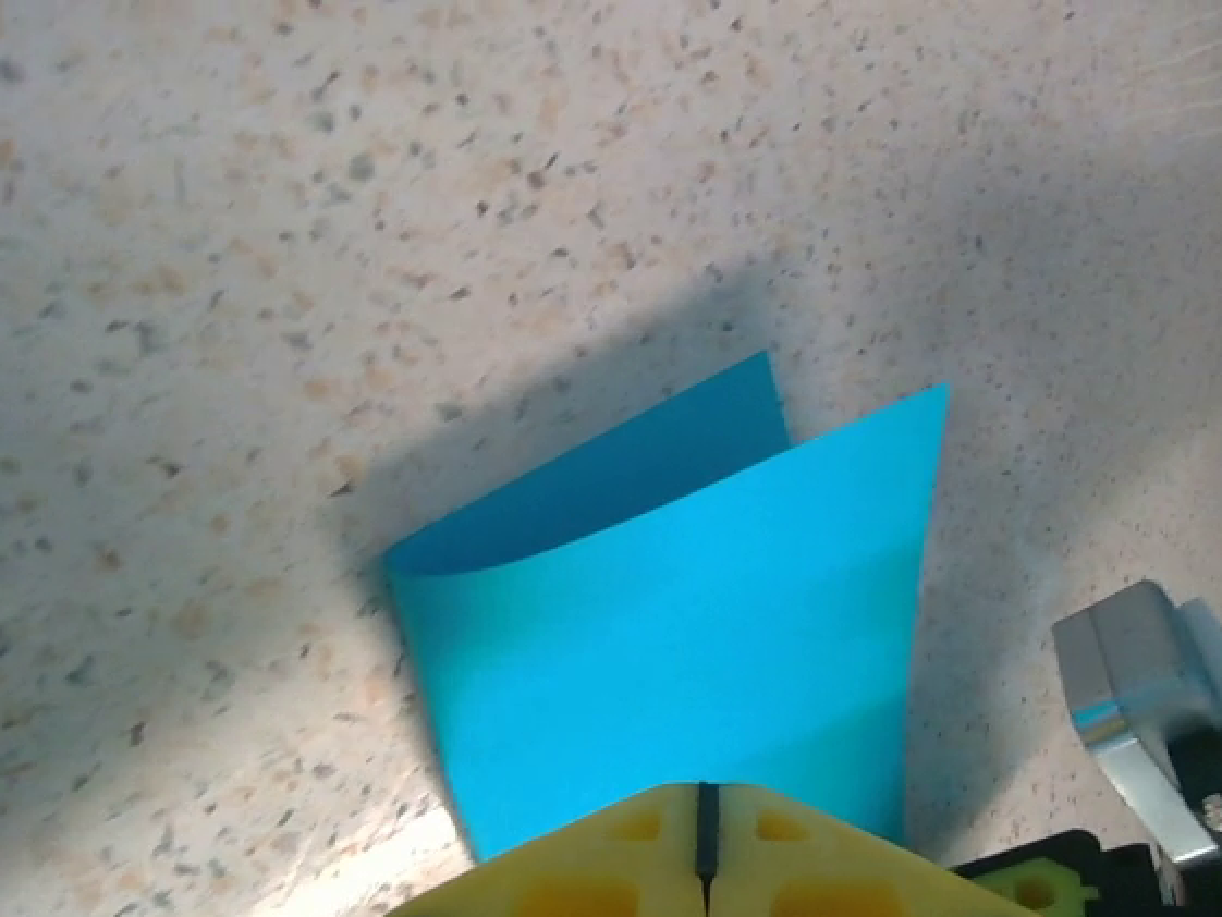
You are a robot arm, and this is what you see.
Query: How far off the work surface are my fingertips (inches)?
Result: 2.1 inches
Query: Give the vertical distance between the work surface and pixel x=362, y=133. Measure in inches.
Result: 0.0 inches
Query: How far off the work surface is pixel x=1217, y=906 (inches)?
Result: 2.9 inches
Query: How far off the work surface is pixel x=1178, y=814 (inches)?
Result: 3.0 inches
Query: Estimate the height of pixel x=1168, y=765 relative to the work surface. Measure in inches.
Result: 2.9 inches
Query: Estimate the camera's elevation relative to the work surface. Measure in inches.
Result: 4.6 inches
